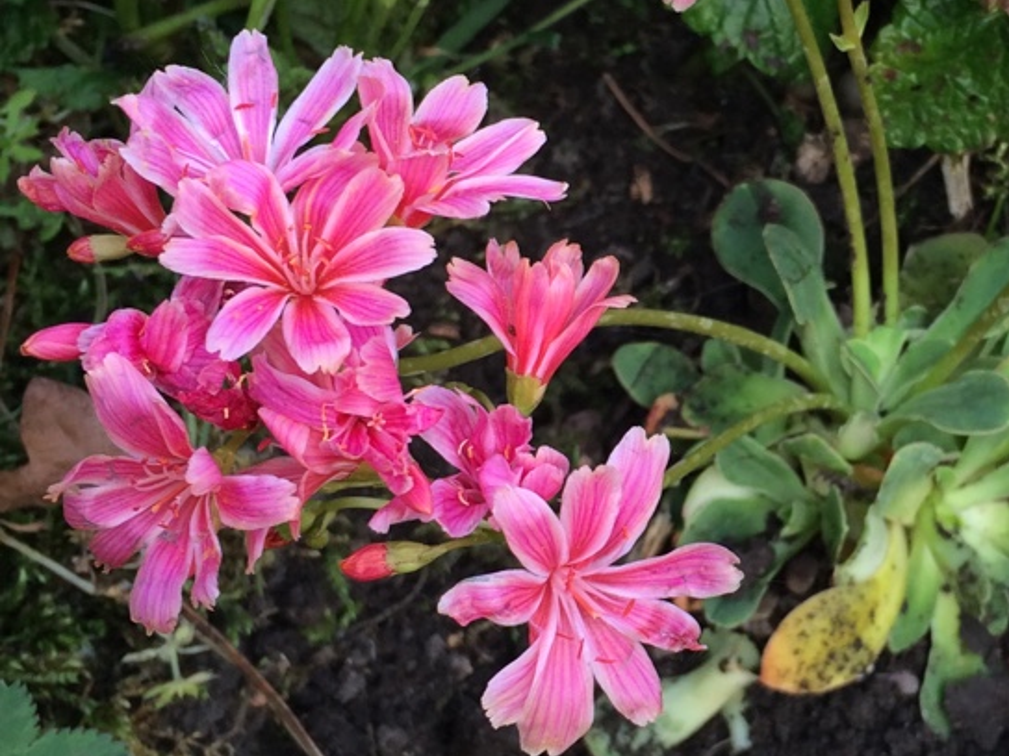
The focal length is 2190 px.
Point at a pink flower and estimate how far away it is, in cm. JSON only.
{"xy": [587, 599], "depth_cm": 23.6}
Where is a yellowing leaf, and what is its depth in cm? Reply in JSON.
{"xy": [839, 629], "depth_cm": 29.6}
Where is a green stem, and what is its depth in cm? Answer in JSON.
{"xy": [868, 106], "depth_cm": 27.8}
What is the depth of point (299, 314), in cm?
22.8
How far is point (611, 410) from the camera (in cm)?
33.0
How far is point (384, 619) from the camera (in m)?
0.31
